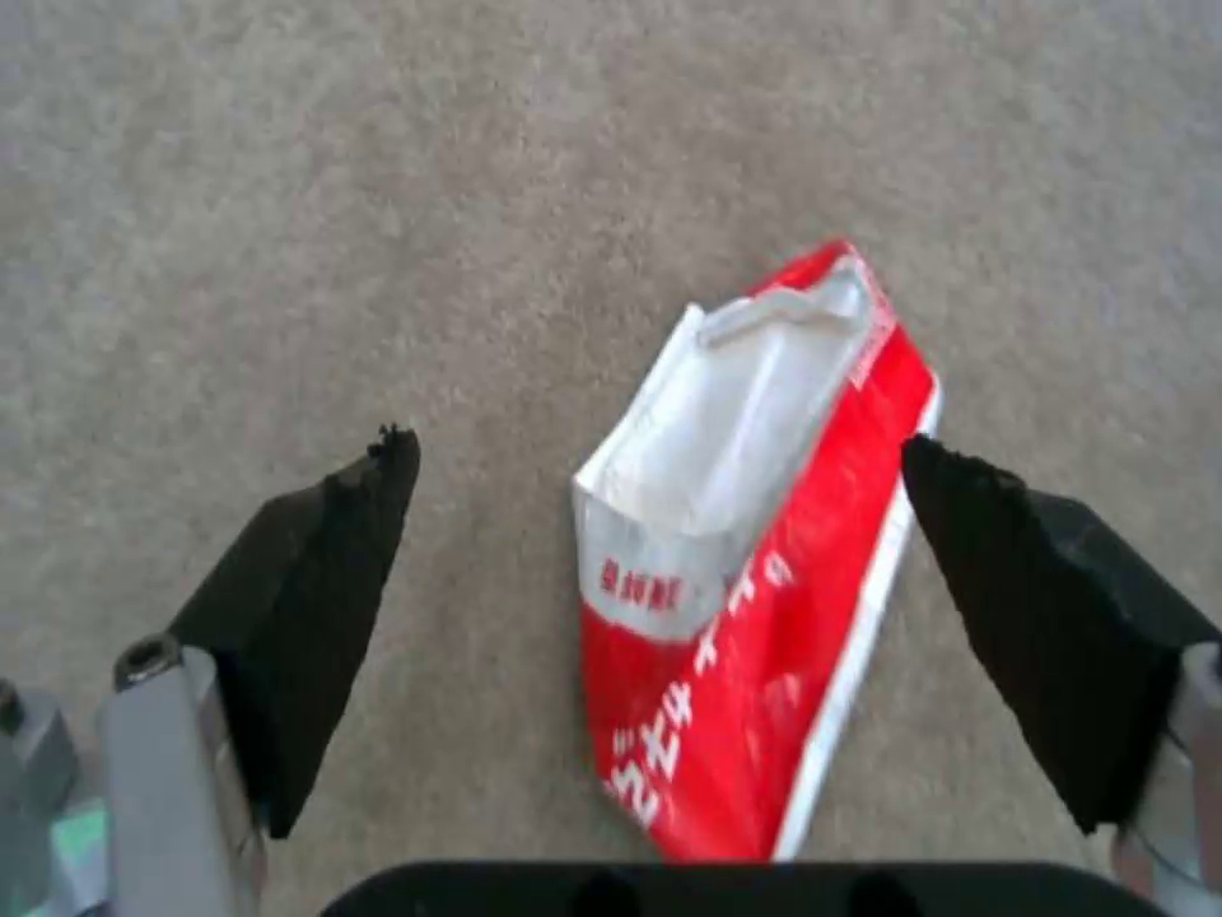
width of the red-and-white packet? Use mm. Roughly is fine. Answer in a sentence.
To fit around the red-and-white packet, the fingers should spread 102 millimeters.
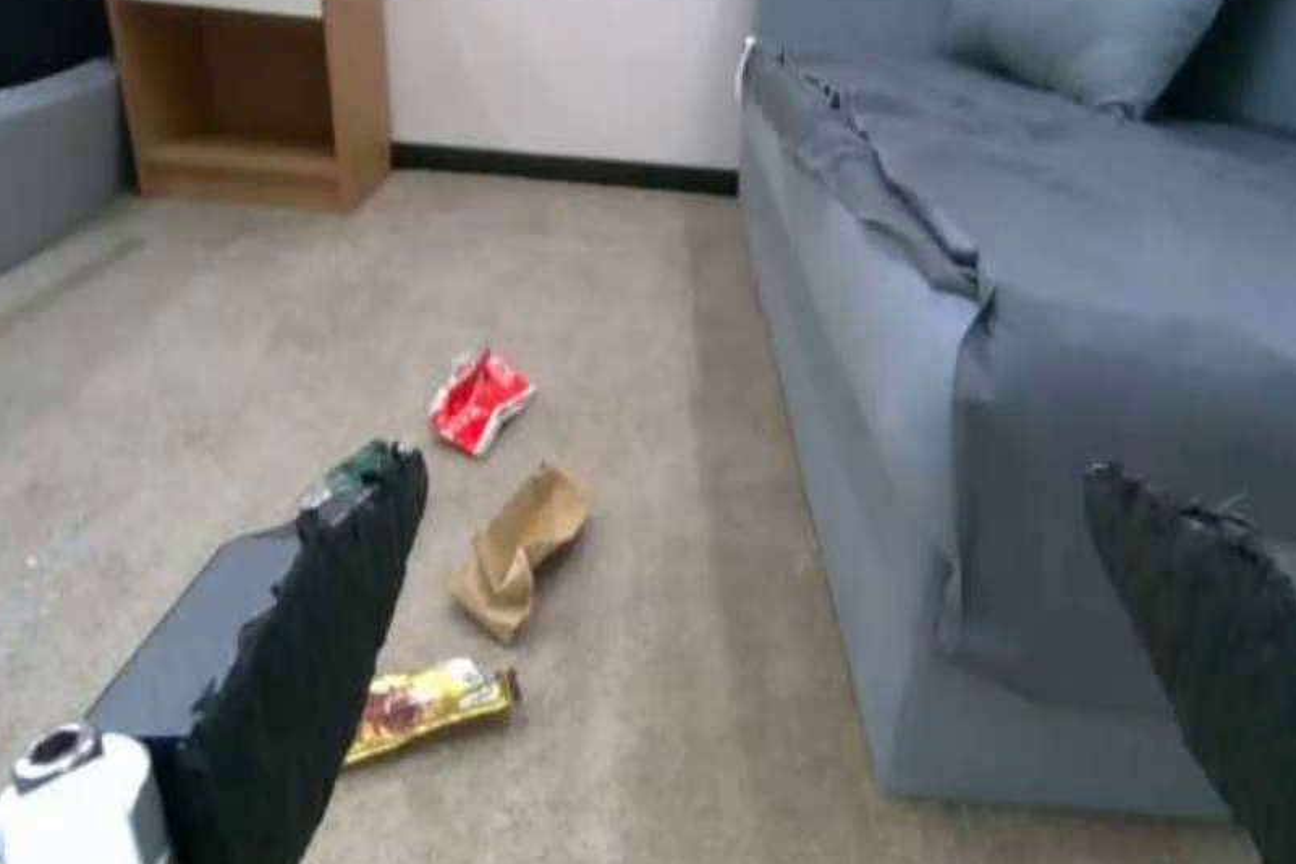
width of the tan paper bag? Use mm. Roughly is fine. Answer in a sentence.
To fit around the tan paper bag, the fingers should spread 66 millimeters.
